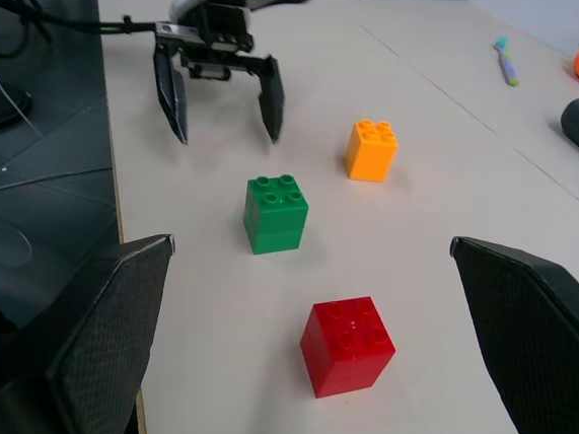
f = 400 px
Which of these is closer to the viewer: the red cube near (347, 345) or the yellow-orange cube near (370, 148)?
The red cube.
Along the viewing direction, how far away is the green cube near (275, 211)?
23.7 cm.
how far is the red cube near (347, 345) from the green cube near (275, 211) in real life
9.1 cm.
Work out how far the surface at (299, 351) is from the camera's viewpoint.
21.3 cm.
Which of the surface at (221, 71) and the surface at (290, 308) is at the front, depth-wise?
The surface at (290, 308).
Between the surface at (117, 366) and the surface at (228, 26), which is nearer the lens?
The surface at (117, 366).
